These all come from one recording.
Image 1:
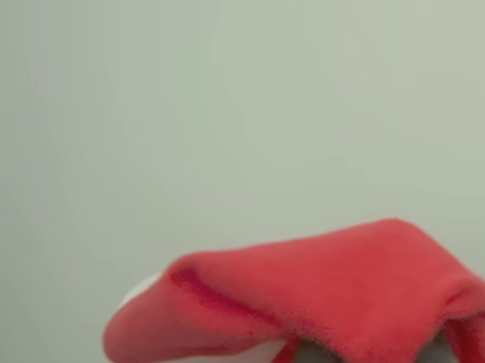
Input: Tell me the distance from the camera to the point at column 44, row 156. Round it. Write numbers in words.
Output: eighty-eight centimetres
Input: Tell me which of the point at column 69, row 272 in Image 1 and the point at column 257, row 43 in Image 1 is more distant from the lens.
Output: the point at column 69, row 272 in Image 1
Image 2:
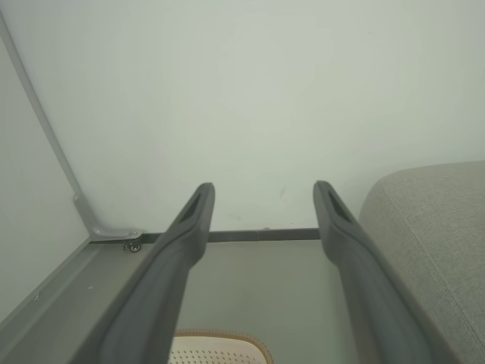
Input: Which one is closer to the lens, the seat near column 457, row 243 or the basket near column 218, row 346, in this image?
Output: the seat
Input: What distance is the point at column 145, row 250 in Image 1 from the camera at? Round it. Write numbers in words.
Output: eighty-six centimetres
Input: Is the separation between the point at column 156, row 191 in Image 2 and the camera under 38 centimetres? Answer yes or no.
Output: no
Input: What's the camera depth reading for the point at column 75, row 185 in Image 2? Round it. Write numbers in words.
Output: ninety-eight centimetres
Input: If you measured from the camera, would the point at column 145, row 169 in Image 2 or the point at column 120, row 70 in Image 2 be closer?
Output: the point at column 120, row 70 in Image 2
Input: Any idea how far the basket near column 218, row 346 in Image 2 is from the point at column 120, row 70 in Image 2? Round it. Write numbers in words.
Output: seventy-nine centimetres
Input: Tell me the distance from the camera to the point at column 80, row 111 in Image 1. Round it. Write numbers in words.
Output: eighty-five centimetres
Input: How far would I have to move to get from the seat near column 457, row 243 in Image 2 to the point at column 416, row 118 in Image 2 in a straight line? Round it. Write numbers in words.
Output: forty-six centimetres
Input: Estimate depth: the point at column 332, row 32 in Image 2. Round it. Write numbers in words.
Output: sixty-one centimetres
